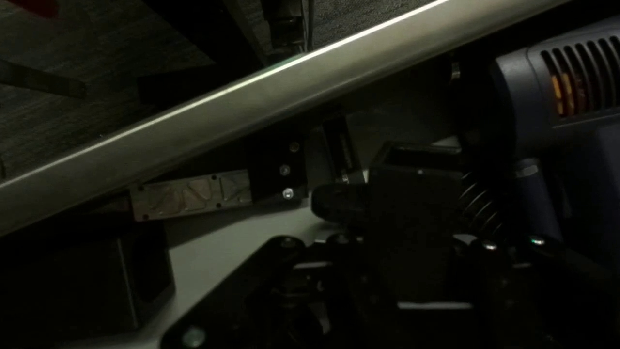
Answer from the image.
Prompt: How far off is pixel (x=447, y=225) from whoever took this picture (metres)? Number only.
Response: 0.122

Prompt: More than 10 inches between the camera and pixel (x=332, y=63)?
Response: No.

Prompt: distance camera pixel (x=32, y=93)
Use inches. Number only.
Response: 36.9

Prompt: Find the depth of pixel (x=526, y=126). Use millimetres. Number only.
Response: 141

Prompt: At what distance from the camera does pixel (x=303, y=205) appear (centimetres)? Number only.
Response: 20.8

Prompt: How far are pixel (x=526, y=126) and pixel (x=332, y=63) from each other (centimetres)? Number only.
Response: 8.3

